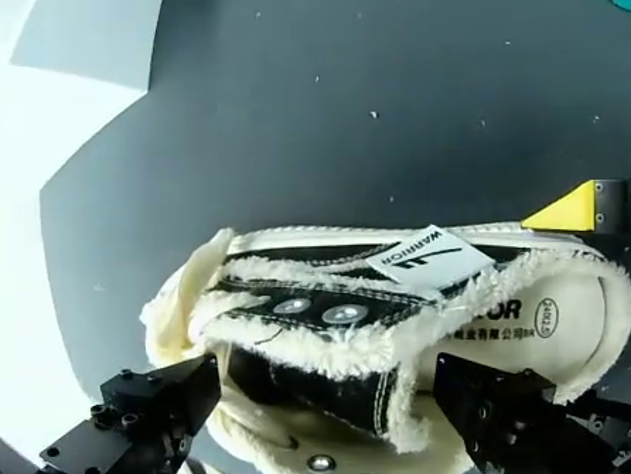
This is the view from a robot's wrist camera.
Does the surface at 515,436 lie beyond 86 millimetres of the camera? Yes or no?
No

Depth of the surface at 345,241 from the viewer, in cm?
15.0 centimetres

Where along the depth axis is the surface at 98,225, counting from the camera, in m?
0.259 metres

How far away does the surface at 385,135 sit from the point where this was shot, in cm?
14.7 centimetres

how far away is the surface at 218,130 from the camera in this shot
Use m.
0.187 metres

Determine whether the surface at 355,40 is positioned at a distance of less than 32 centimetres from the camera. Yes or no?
Yes

